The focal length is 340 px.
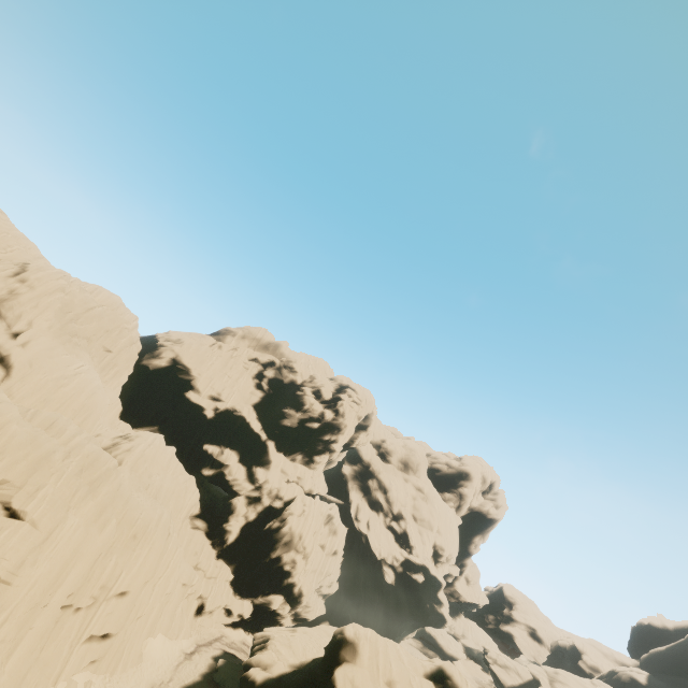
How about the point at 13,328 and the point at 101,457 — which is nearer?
the point at 101,457

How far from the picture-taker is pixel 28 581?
1795cm

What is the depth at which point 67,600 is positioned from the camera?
2316cm

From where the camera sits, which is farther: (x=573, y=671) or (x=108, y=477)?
(x=573, y=671)

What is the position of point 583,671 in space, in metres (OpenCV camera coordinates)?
(47.59, 65.12, 68.44)

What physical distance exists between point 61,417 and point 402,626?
60.2 meters

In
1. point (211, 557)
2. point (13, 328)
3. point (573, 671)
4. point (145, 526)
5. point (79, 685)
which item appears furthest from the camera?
point (573, 671)

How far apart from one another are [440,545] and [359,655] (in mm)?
50410

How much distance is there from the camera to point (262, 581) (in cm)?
4559

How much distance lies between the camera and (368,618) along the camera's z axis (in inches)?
2138

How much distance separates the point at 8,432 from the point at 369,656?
2697 centimetres

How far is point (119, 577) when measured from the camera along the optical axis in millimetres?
25359

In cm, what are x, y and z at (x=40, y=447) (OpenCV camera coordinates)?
(-1975, 675, 2238)

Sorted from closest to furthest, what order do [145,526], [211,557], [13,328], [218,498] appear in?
[145,526], [13,328], [211,557], [218,498]

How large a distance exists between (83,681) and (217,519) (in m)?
21.3

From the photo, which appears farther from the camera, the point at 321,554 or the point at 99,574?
the point at 321,554

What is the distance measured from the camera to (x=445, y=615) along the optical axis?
53.4 m

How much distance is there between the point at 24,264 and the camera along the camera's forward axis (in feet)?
115

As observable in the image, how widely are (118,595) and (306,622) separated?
36.9m

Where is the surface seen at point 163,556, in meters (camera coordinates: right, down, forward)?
(-15.24, 17.97, 29.11)

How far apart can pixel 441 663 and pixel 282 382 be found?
44.3 metres

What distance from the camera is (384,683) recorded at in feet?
75.2

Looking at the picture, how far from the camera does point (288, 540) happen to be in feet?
151
